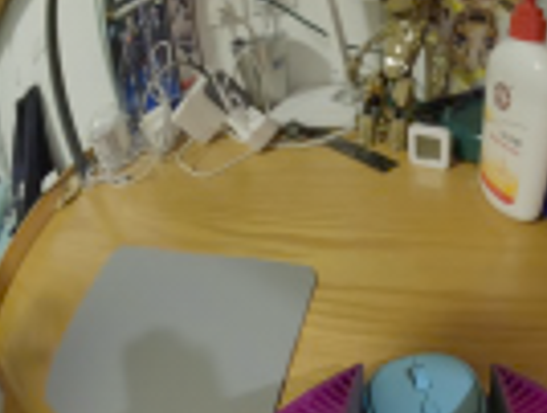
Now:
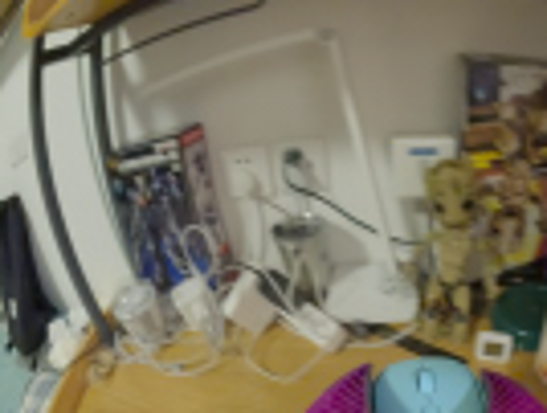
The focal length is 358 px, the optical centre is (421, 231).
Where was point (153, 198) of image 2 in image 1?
[138, 34]
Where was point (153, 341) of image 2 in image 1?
[114, 160]
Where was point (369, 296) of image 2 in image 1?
[317, 104]
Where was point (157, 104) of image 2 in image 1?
out of view
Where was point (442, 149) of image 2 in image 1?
out of view
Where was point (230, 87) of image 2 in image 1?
out of view
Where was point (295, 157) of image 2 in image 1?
out of view
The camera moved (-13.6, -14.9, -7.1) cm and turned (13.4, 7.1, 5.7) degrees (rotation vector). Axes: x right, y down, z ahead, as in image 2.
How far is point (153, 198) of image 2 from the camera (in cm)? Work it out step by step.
Match in image 1: (138, 34)
Lens distortion: too large to triangulate
Depth by eye ≈ 45.3 cm
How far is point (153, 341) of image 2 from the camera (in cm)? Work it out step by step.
Match in image 1: (114, 160)
Lens distortion: too large to triangulate
Depth by eye ≈ 43.5 cm
